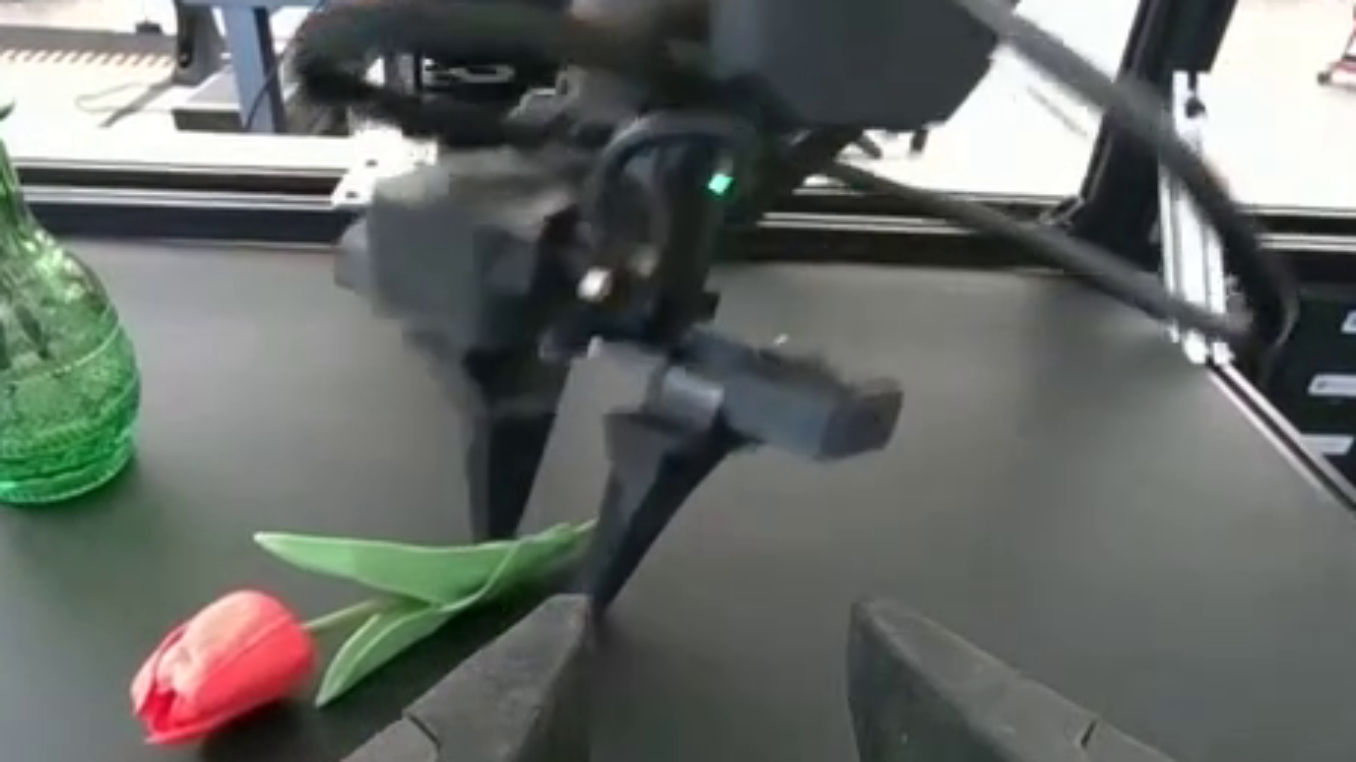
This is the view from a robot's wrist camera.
Give the depth of the red tulip relative to the camera.

Approx. 25.1 cm

What width must the gripper clear to close on the red tulip?

Approx. 2.8 cm

What's the distance to the vase from the camera position?

Approx. 31.3 cm

